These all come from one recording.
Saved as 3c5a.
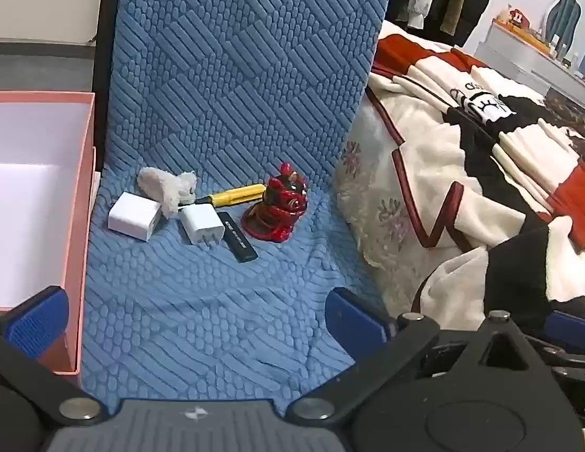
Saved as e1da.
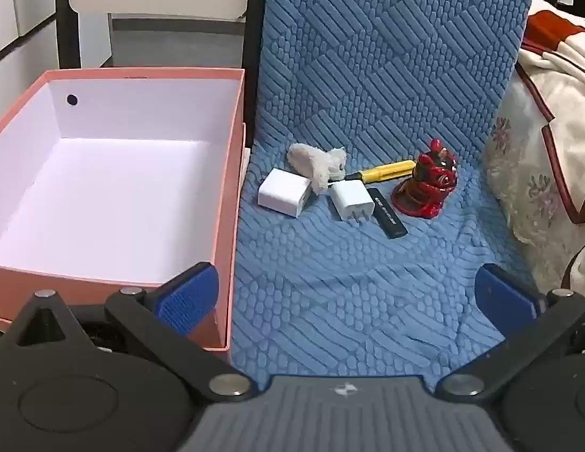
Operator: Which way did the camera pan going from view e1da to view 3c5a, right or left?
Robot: right
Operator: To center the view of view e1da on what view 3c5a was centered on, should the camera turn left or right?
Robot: right
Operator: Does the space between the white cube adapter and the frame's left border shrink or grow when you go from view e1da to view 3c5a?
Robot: shrink
